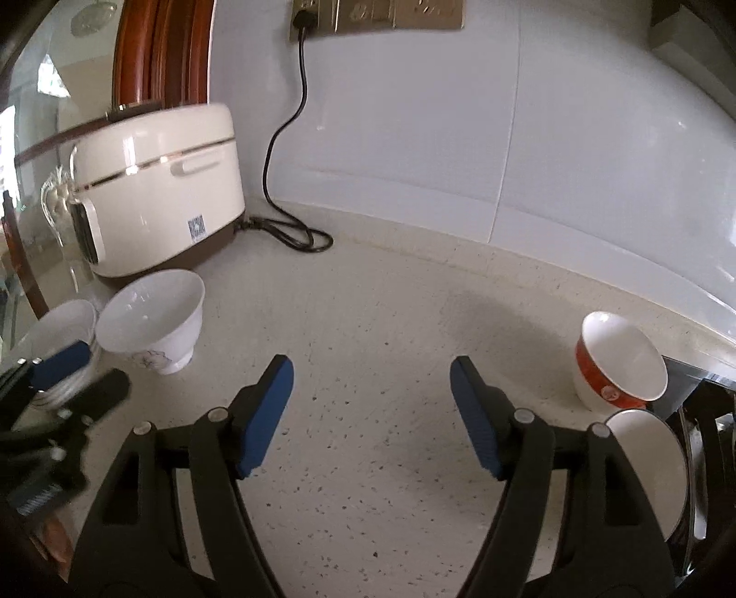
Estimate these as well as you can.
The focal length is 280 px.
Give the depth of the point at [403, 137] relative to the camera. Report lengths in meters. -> approx. 0.301 m
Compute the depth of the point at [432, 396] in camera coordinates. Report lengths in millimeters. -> approx. 201 mm
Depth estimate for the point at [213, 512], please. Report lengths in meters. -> approx. 0.041 m
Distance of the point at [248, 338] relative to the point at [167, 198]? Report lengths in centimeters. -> approx. 18.1 cm
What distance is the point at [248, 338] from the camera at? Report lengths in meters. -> approx. 0.235 m
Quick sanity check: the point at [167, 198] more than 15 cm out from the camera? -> yes
